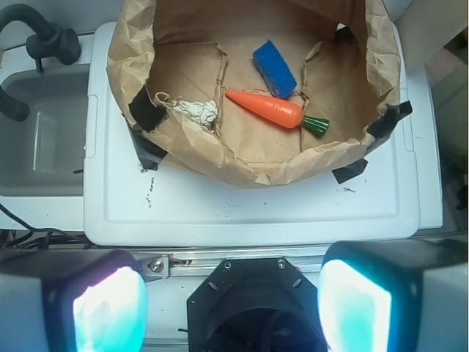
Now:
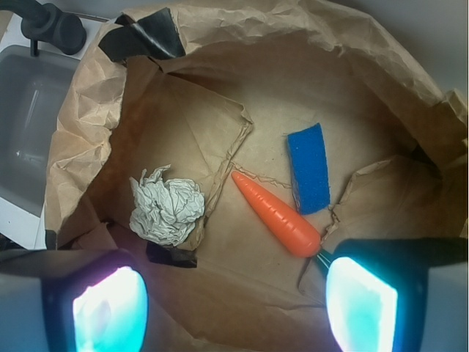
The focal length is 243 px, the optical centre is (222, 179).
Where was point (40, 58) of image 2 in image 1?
[45, 73]
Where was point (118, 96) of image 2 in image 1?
[150, 22]
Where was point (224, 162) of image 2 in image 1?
[217, 87]
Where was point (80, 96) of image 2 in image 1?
[128, 25]
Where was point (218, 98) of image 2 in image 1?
[197, 49]
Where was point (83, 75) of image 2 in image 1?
[130, 10]
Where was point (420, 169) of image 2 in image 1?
[344, 47]
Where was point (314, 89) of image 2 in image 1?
[257, 22]
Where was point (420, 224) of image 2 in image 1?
[359, 77]
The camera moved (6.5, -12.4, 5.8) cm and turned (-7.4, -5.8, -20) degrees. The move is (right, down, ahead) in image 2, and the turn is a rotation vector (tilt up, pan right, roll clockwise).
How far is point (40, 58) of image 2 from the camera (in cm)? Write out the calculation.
Match in image 1: (45, 73)
Lens distortion: too large to triangulate
Estimated depth ≈ 26.7 cm
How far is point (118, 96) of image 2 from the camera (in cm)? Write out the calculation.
Match in image 1: (150, 22)
Lens distortion: too large to triangulate
Estimated depth ≈ 12.3 cm
